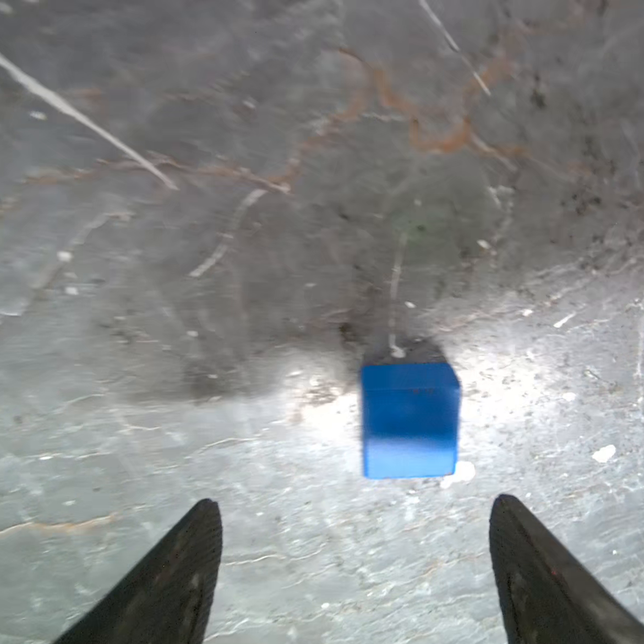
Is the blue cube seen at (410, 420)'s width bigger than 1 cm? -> yes
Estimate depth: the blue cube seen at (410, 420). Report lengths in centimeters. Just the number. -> 10.9
